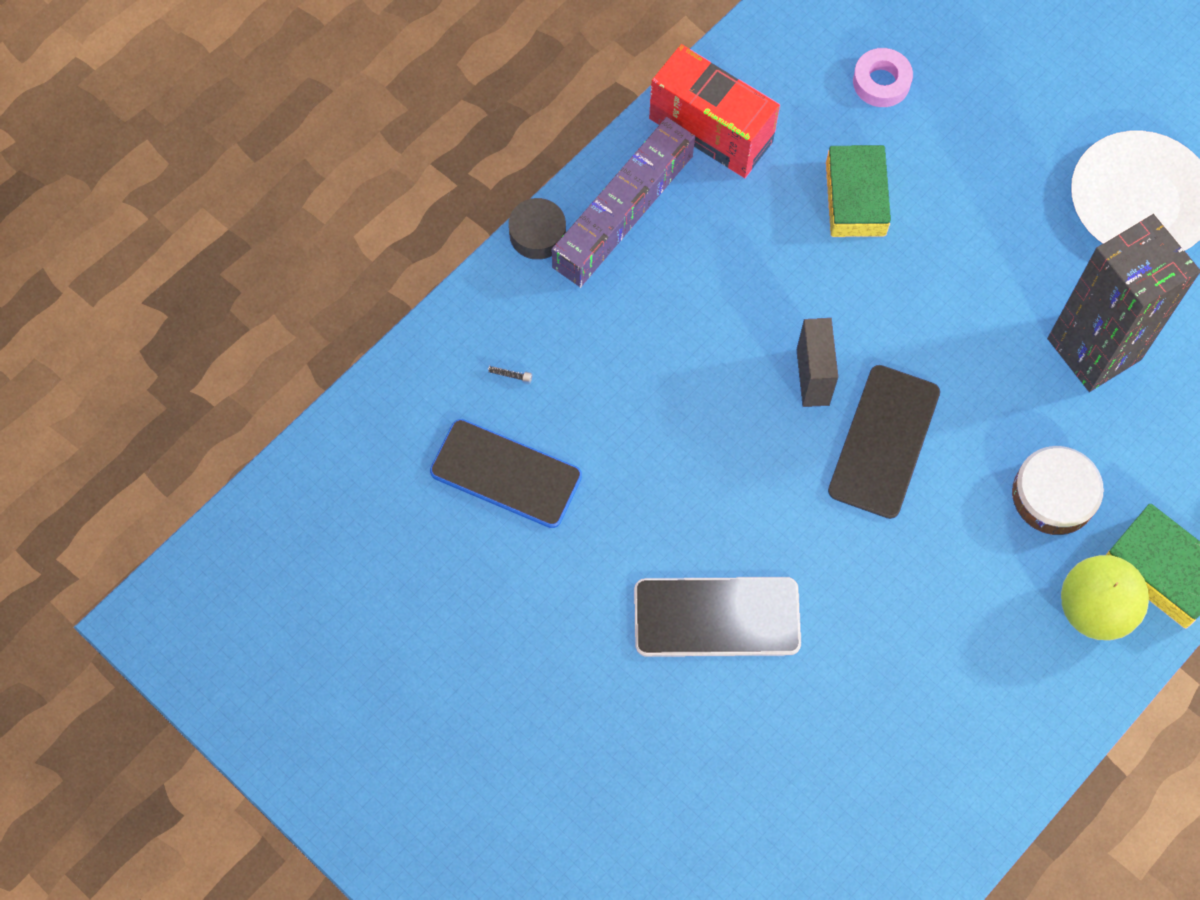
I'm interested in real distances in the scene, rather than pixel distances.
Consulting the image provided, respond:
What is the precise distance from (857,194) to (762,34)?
23.8 cm

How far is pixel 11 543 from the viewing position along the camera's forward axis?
8.536 ft

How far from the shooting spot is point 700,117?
6.716 feet

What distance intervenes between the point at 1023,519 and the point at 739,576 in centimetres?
29.0

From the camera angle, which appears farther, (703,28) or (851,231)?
(703,28)

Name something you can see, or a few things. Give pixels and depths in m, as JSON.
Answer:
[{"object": "box", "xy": [714, 110], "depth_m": 2.035}, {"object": "sponge", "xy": [1164, 563], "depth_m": 1.907}]

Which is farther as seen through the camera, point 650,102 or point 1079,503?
point 650,102

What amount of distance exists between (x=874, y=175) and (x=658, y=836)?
0.724m

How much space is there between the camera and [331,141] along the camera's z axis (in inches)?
111.12

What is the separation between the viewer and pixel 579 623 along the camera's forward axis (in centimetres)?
191.9

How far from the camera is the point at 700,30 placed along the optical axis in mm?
2895

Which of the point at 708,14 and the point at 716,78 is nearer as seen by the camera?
the point at 716,78

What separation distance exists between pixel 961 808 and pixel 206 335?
52.27 inches

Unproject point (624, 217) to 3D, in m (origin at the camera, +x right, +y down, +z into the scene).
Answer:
(0.025, -0.240, 2.028)

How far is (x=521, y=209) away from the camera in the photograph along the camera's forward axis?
2.053m

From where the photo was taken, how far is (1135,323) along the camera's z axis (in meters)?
1.858

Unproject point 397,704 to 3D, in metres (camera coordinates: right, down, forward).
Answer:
(-0.195, 0.245, 1.889)

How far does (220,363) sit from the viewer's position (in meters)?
2.697
